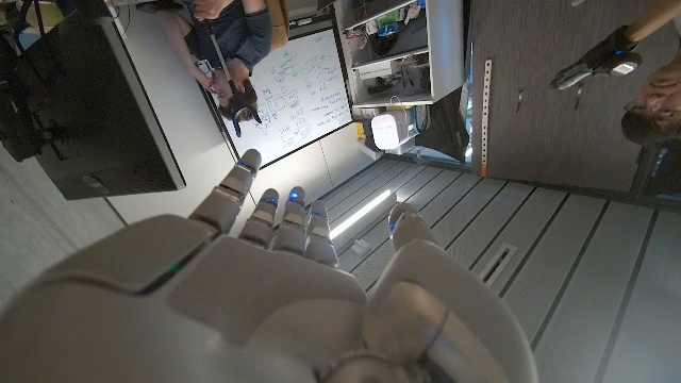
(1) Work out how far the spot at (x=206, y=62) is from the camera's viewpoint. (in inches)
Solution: 51.8 in
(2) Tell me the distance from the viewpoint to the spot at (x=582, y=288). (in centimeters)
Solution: 134.6 cm
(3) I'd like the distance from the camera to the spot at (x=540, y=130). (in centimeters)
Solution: 175.3 cm
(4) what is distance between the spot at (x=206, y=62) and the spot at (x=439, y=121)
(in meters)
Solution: 1.870 m
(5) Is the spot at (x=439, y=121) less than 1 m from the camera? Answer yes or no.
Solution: no
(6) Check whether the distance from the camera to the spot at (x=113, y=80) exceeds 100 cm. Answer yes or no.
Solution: no
